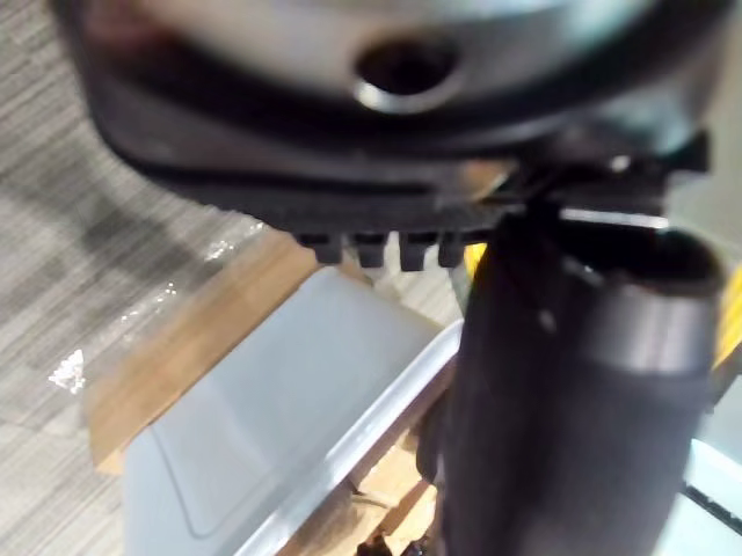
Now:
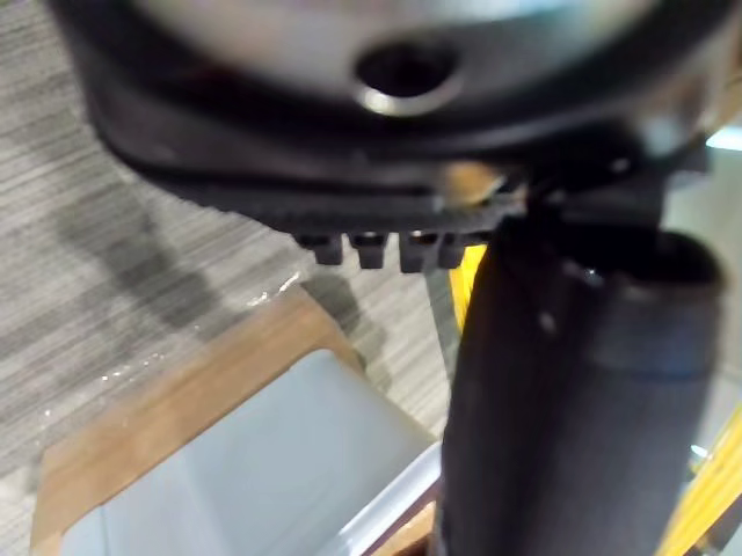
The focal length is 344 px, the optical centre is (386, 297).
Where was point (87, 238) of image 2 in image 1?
[68, 177]
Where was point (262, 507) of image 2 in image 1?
[294, 406]
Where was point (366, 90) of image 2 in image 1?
moved
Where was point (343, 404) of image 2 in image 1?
[355, 311]
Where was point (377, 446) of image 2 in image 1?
[391, 343]
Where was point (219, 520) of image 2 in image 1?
[258, 421]
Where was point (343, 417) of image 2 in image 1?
[357, 322]
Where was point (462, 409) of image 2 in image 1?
on the gripper
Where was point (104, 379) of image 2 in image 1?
[124, 318]
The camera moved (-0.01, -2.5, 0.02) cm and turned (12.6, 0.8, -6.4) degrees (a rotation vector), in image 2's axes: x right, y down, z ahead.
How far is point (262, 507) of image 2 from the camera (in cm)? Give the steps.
Match in image 1: (294, 406)
Lens distortion: small
Without the rotation = (294, 406) rotated by (-12.6, -0.8, 6.4) degrees = (262, 485)
Shift in y = 485 - 507 = -22 px
Pixels from centre = 485 - 297 = 188 px
Depth = (focal length × move down - pixels from centre × move ahead) / shift = (344 × (-2.5) - 188 × 0.02) / (-22) = (-860 - 3.76) / (-22) = -863.76 / (-22) = 39.3 cm
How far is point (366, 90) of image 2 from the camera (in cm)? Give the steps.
Match in image 1: it moved, so can't triangulate
Estimated depth ≈ 4.4 cm
